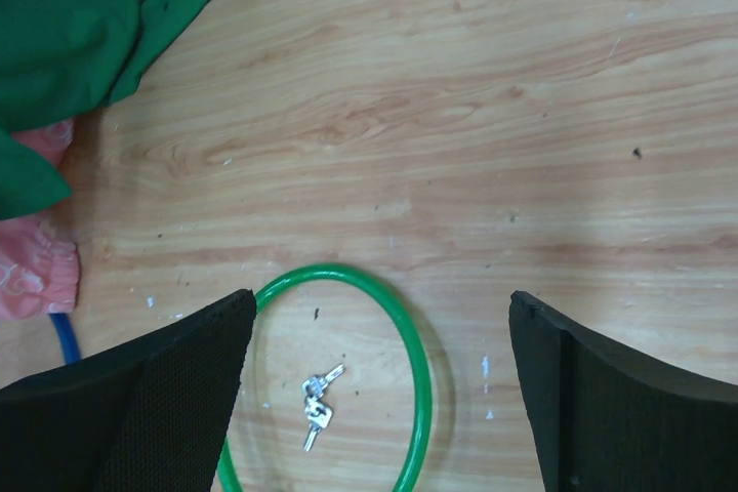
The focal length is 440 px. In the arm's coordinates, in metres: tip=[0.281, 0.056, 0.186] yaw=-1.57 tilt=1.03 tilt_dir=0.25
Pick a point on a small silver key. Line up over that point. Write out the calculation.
Small silver key: at (315, 386)
Spot straight below the gripper: (485, 298)
Offset right in the image ~ -0.136 m
Offset up in the image ~ -0.071 m
Image right, in the arm's axes = (cos(yaw), sin(yaw)) = (cos(-1.57), sin(-1.57)) = (0.001, -1.000)
Image up, in the arm's axes = (-sin(yaw), cos(yaw)) = (1.000, 0.001)
Move = offset right * image right + offset up * image up = -0.136 * (0.001, -1.000) + (-0.071) * (1.000, 0.001) = (-0.071, 0.136) m
New position = tip + move = (0.281, 0.056) + (-0.071, 0.136) = (0.210, 0.192) m
Distance to move = sqrt((-0.071)**2 + 0.136**2) = 0.153 m
Lined up before moving (within 0.02 m)? 0.153 >= 0.02, so no
